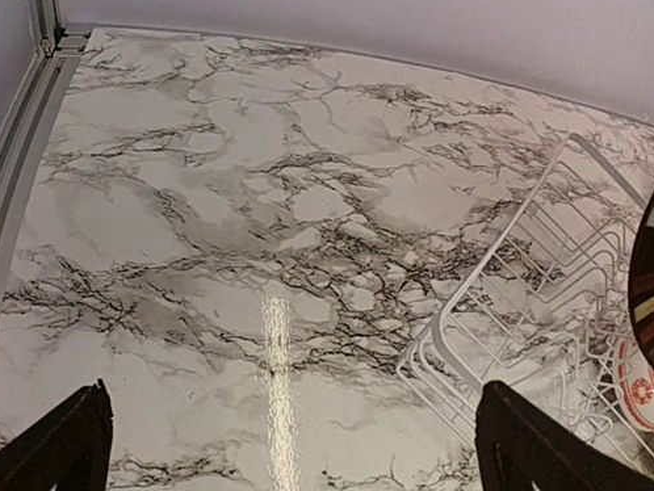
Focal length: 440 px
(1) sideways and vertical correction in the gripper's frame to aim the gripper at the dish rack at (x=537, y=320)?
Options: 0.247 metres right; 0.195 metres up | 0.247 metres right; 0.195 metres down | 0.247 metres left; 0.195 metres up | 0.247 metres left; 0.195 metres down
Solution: 0.247 metres right; 0.195 metres down
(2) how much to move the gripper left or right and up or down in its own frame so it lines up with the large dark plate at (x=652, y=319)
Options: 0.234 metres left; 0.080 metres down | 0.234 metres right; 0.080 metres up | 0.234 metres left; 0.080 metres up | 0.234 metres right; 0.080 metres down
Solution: 0.234 metres right; 0.080 metres down
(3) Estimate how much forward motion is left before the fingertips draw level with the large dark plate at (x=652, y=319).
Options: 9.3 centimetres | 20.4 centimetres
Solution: 9.3 centimetres
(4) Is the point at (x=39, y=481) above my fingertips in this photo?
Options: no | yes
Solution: no
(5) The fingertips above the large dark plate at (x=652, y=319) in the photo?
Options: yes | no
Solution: no
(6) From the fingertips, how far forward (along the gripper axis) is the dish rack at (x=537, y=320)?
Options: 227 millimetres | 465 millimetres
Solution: 227 millimetres
